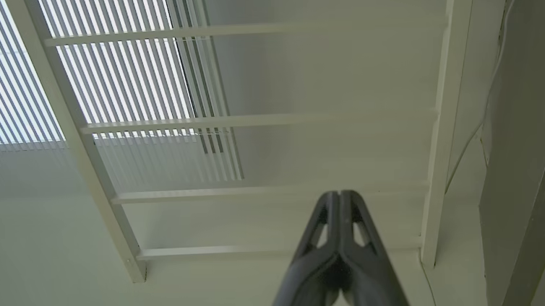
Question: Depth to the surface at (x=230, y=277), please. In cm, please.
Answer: 106.5

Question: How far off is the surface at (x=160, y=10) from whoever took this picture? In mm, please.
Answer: 913

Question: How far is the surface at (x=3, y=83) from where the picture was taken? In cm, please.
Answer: 119.3

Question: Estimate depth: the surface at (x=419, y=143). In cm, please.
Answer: 101.6

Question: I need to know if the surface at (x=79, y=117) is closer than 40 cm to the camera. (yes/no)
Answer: no

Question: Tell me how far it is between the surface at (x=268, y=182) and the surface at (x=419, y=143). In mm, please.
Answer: 484

